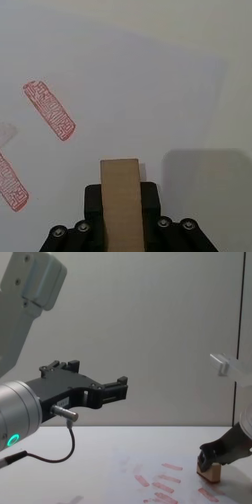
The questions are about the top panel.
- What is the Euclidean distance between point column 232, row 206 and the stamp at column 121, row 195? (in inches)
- 2.5 in
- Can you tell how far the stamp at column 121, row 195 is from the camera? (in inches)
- 6.3 in
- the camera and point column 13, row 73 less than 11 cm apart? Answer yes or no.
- no
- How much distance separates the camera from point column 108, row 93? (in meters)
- 0.201 m
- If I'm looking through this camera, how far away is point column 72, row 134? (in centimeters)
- 19.7 cm
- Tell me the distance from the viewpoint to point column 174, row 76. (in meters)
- 0.202 m
